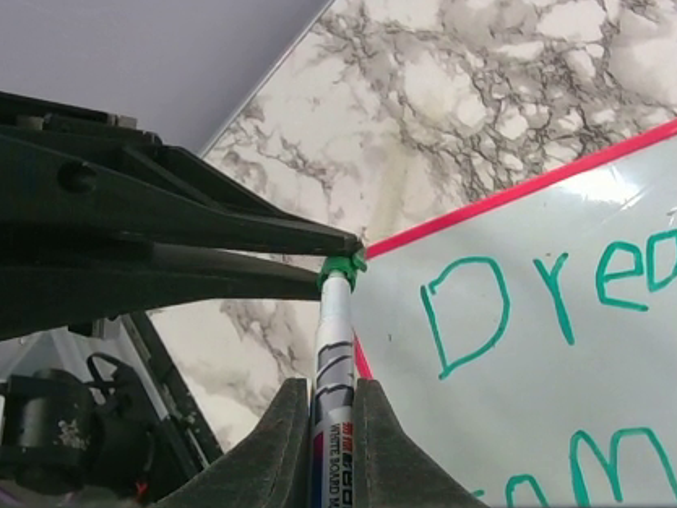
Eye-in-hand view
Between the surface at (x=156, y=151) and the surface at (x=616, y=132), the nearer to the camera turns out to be the surface at (x=156, y=151).
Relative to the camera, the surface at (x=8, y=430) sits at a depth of 0.462 metres.
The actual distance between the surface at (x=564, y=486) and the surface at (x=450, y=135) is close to 0.324 metres.
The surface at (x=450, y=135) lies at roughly 0.536 metres from the camera.
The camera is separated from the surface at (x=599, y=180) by 0.268 metres.
